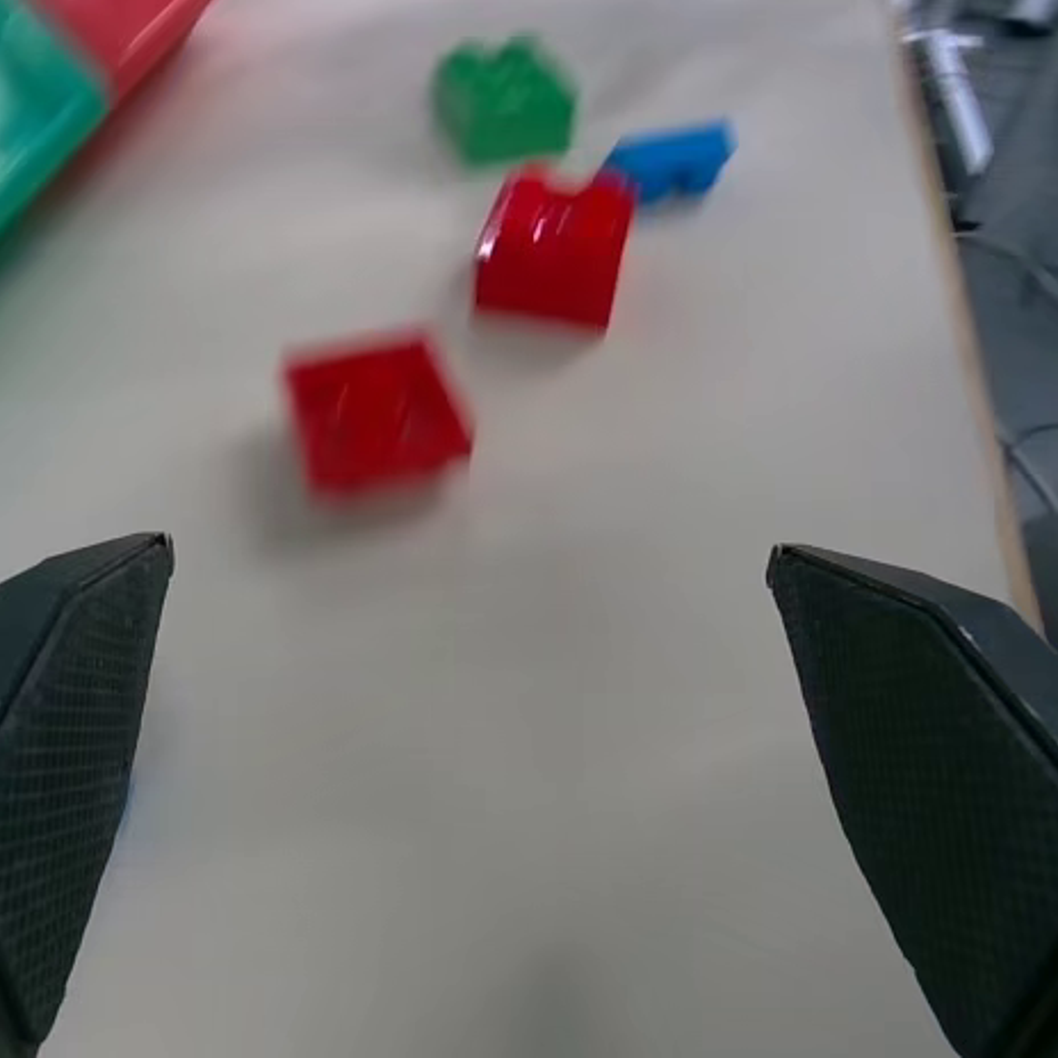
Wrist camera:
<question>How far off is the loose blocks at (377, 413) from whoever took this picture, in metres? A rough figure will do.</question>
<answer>0.17 m</answer>
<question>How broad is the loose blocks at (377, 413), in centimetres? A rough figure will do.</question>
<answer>3 cm</answer>
